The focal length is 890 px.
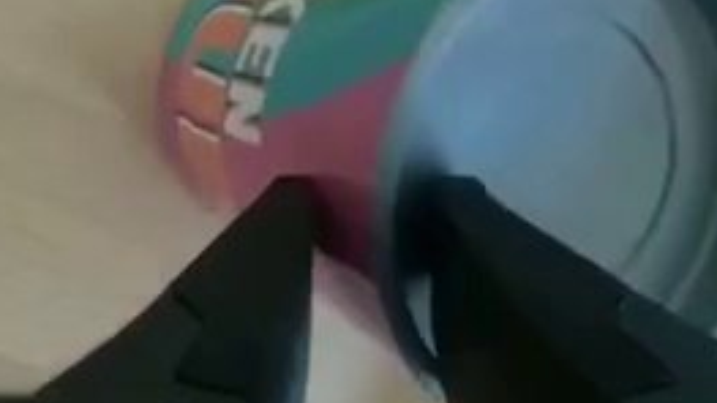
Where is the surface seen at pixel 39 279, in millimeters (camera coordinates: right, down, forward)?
(-58, 14, 158)

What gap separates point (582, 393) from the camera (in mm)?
69

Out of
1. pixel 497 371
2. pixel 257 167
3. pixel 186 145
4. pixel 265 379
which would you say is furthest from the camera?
pixel 186 145

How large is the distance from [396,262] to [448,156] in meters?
0.015

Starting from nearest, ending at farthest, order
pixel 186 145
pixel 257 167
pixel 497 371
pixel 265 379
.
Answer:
pixel 265 379, pixel 497 371, pixel 257 167, pixel 186 145

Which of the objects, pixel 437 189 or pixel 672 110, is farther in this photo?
pixel 672 110

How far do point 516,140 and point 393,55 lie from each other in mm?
25

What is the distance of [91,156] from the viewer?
0.512 ft

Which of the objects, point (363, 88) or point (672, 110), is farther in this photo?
point (672, 110)

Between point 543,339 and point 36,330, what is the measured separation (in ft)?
0.370

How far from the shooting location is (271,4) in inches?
4.92

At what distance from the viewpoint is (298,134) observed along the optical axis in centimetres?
10.8

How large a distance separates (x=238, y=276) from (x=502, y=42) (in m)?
0.049

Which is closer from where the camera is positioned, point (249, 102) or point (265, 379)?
point (265, 379)

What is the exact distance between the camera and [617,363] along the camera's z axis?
0.222 feet

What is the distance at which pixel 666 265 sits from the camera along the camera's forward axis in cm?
13.4

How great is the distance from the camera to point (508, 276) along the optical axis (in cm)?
8.3

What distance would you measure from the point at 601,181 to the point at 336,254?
0.136 feet

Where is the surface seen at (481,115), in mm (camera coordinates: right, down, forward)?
(15, -11, 109)

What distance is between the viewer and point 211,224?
0.171m

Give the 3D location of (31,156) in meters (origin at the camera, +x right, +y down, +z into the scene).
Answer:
(-0.057, -0.008, 0.151)

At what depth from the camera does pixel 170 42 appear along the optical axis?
0.156 metres
